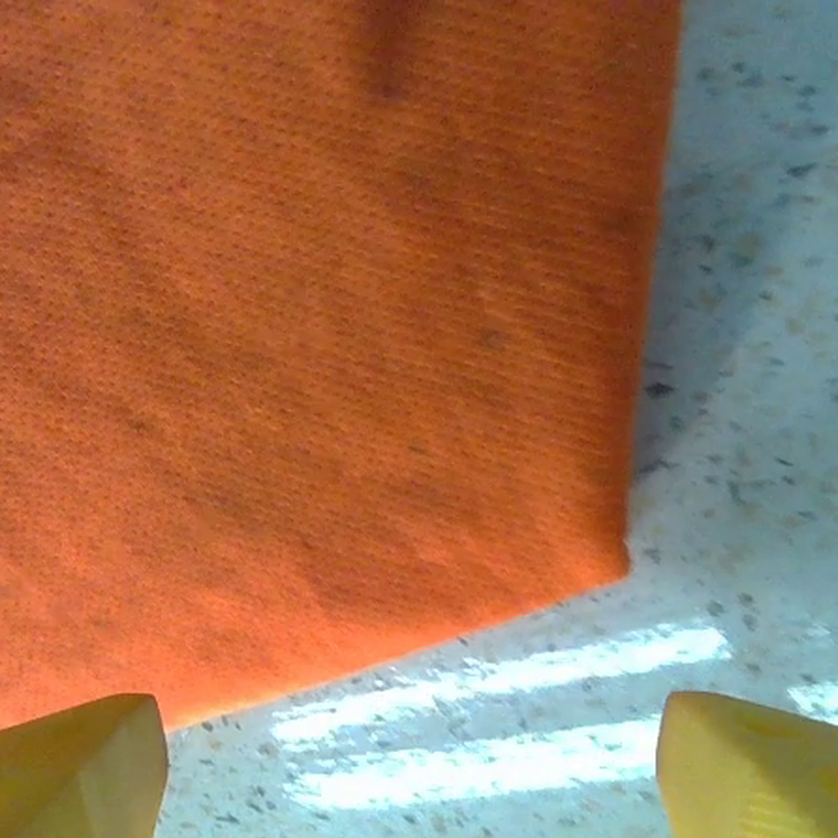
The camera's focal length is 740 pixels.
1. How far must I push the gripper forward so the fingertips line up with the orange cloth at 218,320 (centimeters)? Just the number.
3
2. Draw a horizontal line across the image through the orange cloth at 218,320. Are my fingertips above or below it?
Below
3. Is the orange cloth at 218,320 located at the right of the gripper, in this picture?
No
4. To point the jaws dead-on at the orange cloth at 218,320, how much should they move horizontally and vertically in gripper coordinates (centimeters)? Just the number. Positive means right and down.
(-3, -4)
